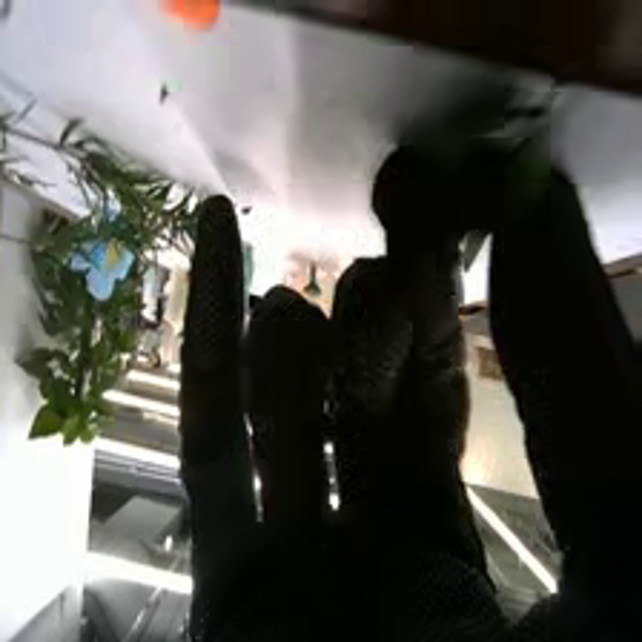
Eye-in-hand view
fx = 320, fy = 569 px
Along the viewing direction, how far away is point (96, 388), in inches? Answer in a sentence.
The range from the camera to point (96, 388) is 116.4in.

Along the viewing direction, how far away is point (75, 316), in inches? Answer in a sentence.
The range from the camera to point (75, 316) is 112.2in.

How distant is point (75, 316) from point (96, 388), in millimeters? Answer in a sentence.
The straight-line distance between point (96, 388) and point (75, 316) is 399mm.

